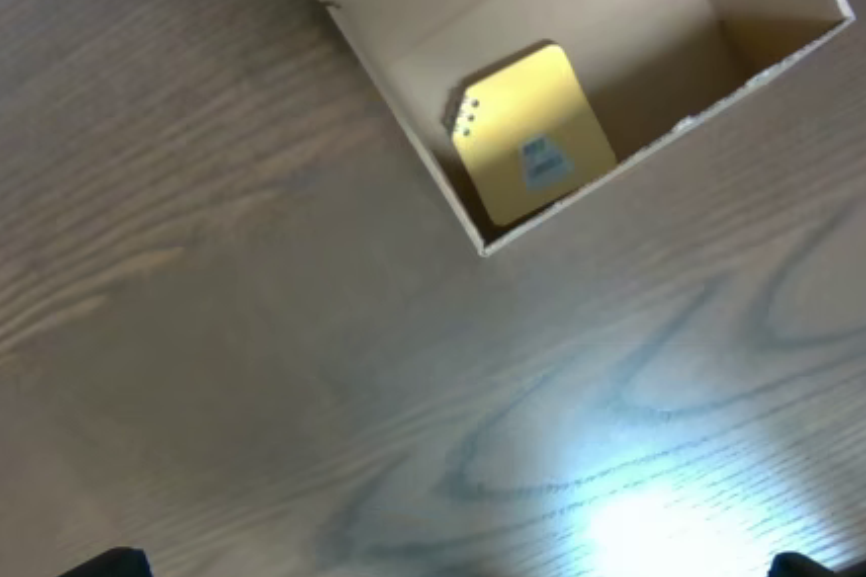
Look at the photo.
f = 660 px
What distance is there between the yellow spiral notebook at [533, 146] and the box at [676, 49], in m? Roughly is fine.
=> About 0.10 m.
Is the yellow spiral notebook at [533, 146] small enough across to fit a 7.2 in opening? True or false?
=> True.
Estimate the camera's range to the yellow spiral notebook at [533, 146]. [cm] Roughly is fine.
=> About 38 cm.
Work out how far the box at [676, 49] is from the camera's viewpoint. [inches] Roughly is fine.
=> About 15 in.
